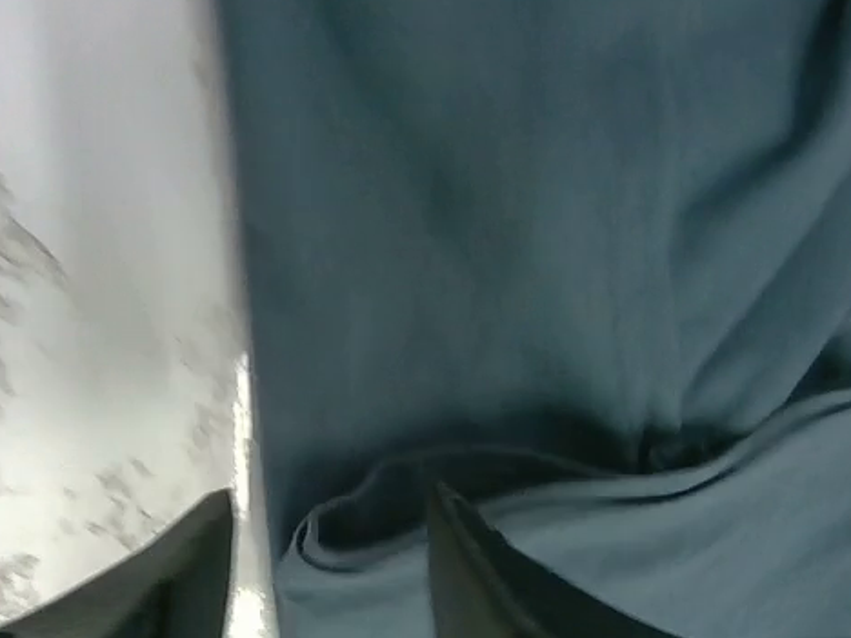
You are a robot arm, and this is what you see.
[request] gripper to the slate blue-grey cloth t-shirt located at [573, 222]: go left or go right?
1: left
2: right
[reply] 2
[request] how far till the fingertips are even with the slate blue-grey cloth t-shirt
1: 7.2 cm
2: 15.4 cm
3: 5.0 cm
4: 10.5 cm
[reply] 1
